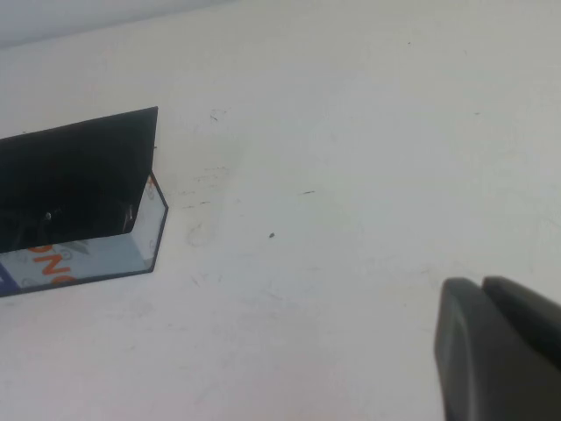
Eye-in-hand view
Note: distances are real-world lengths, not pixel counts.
[INFO] spatial distance point (x=214, y=325) to point (x=24, y=87): 52 cm
[INFO] 3D distance between point (x=25, y=55) and point (x=67, y=53): 8 cm
[INFO] camera range to point (x=554, y=79): 42 cm
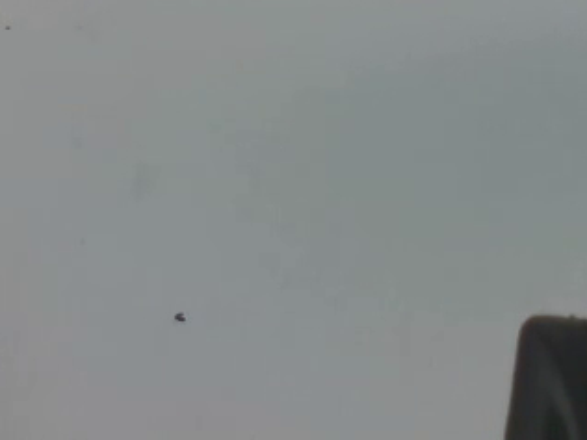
[INFO] spatial distance point (x=93, y=327) to point (x=353, y=414): 7 cm
[INFO] 3D distance between point (x=322, y=182) and point (x=305, y=388): 6 cm
[INFO] camera range to point (x=305, y=388): 25 cm
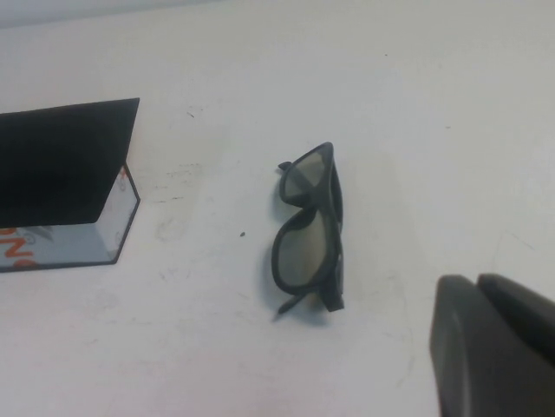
[INFO] spatial distance point (x=148, y=294) to point (x=151, y=33): 47 cm
[INFO] 3D distance between point (x=243, y=81) and point (x=176, y=306): 30 cm
[INFO] camera range to point (x=148, y=294): 33 cm
